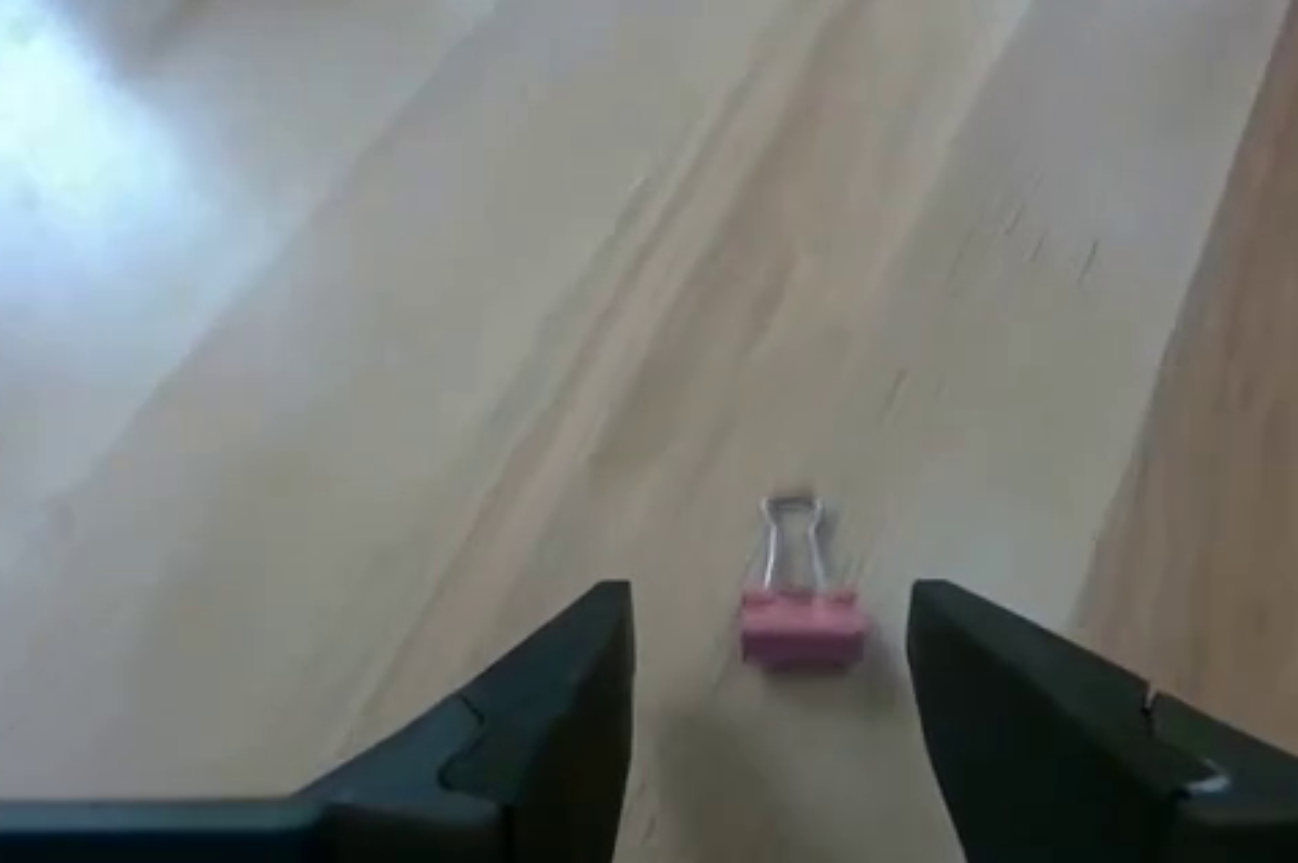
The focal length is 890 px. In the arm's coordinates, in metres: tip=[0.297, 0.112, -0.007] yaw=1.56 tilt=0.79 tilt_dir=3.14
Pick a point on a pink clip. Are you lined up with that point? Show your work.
Pink clip: at (799, 618)
Spot straight below the gripper: (785, 642)
Offset right in the picture ≈ 0.001 m
Offset up in the picture ≈ 0.003 m
Picture right, in the arm's axes = (cos(yaw), sin(yaw)) = (cos(1.56), sin(1.56)) = (0.011, 1.000)
Picture up, in the arm's axes = (-sin(yaw), cos(yaw)) = (-1.000, 0.011)
Move = offset right * picture right + offset up * picture up = 0.001 * (0.011, 1.000) + 0.003 * (-1.000, 0.011) = (-0.003, 0.001) m
Target = tip + move = (0.297, 0.112) + (-0.003, 0.001) = (0.294, 0.113) m
Distance to move = sqrt((-0.003)^2 + 0.001^2) = 0.003 m
Lined up (within 0.02 m)? 0.003 < 0.02, so yes
